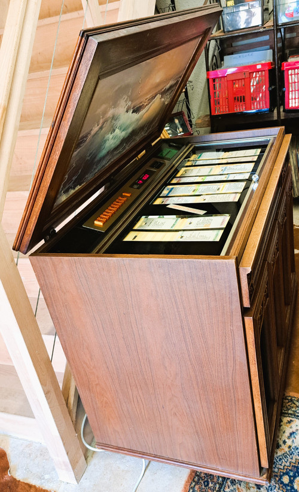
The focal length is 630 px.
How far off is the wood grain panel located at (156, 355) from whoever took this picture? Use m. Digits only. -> 2.06
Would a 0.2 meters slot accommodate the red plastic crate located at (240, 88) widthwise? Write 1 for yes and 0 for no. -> 0
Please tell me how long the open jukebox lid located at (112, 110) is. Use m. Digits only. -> 1.01
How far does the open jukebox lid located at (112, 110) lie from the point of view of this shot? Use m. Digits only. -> 2.06
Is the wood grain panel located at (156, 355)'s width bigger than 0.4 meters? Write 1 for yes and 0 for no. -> 1
